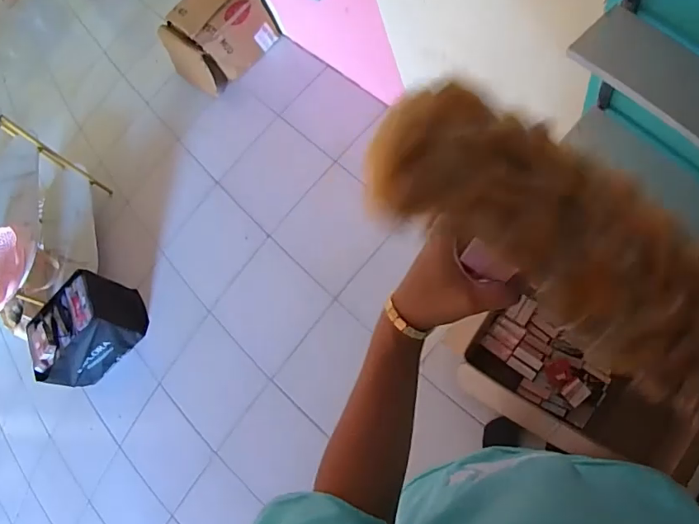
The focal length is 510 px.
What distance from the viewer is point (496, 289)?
32.5 cm

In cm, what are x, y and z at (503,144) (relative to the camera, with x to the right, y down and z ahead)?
(8.0, -6.2, 25.5)

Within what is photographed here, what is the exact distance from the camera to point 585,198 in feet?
0.811

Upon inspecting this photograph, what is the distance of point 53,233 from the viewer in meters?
1.677

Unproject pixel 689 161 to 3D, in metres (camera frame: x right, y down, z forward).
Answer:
(0.489, -0.153, 0.613)

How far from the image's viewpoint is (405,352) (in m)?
0.366

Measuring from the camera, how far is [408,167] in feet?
0.887

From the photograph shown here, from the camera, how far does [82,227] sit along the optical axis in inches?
64.72

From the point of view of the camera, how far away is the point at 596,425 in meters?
1.089

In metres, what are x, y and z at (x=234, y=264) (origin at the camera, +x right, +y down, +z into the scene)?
(-0.364, 0.009, 1.561)

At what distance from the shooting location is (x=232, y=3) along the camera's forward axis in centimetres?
152.4

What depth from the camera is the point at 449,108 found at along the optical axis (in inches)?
10.56
